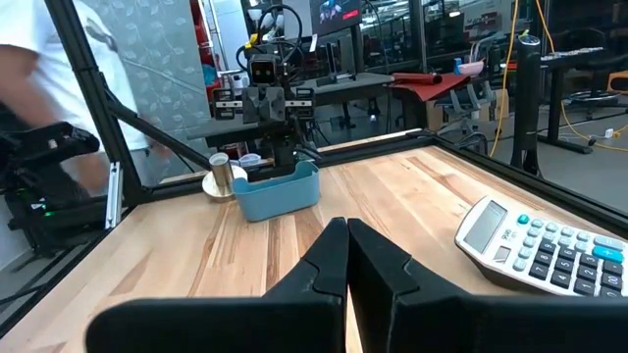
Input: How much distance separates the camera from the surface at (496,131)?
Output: I'd say 3286 millimeters.
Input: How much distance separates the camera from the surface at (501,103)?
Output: I'd say 3290 millimeters.
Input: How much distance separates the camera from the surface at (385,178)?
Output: I'd say 640 millimeters.
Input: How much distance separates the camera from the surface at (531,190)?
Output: I'd say 487 millimeters.
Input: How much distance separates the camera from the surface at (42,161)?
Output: I'd say 732 millimeters.
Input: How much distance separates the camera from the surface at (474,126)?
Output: I'd say 3429 millimeters.
